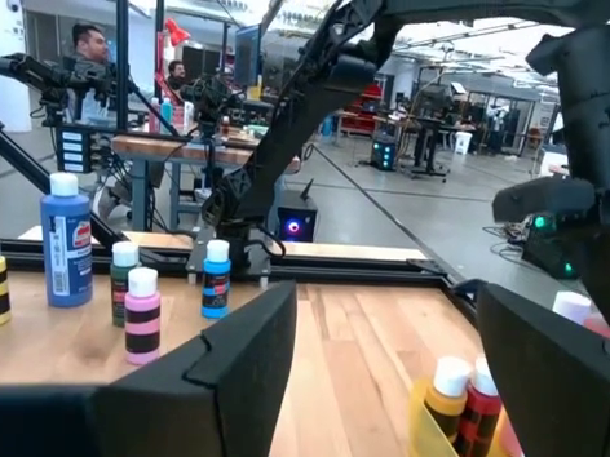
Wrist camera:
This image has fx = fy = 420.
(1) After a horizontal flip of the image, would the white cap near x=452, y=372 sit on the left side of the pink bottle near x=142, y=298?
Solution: yes
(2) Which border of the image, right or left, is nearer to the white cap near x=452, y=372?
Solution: right
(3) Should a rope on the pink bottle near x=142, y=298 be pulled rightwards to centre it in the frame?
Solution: yes
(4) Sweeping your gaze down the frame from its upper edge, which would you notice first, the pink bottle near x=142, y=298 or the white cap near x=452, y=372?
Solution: the pink bottle
